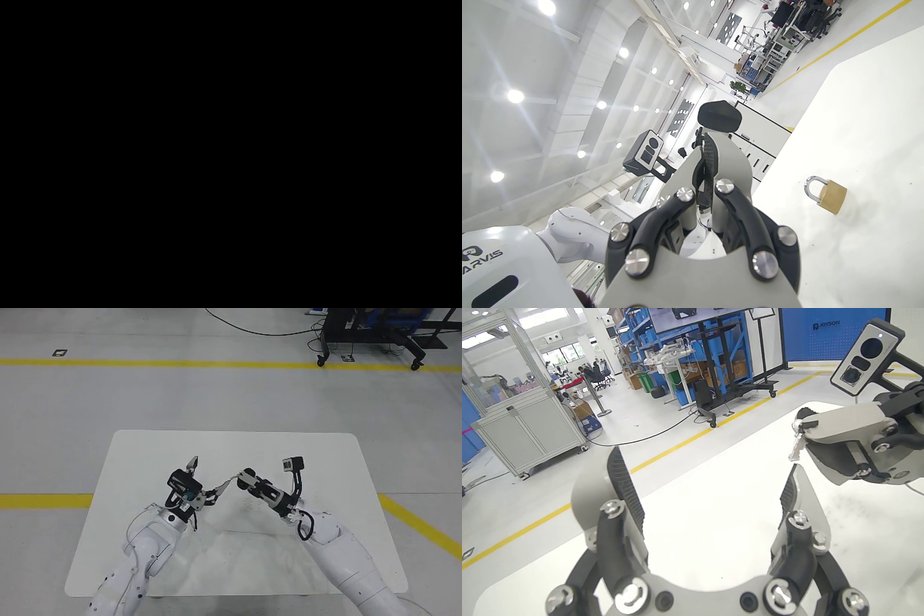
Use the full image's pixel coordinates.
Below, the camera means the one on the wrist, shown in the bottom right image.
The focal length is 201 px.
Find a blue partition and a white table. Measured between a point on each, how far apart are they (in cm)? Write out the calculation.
Blue partition: at (834, 326), depth ≈ 247.4 cm
White table: at (721, 510), depth ≈ 38.4 cm
Difference in the image plane ≈ 245.7 cm
Depth difference = 247.4 - 38.4 = 209.0 cm
Total distance = √(difference in the image plane² + depth difference²) = √(245.7² + 209.0²) = 322.6 cm
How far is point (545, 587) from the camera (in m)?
0.34
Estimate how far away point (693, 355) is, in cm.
301.9
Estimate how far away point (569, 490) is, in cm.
198.5
